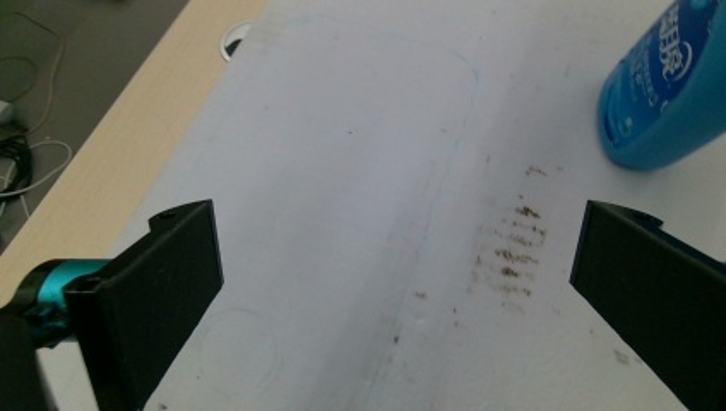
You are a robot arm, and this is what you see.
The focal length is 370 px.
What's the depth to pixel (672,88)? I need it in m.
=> 0.210
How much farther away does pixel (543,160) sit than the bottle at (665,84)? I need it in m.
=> 0.057
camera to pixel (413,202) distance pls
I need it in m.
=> 0.266
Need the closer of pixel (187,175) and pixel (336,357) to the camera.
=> pixel (336,357)
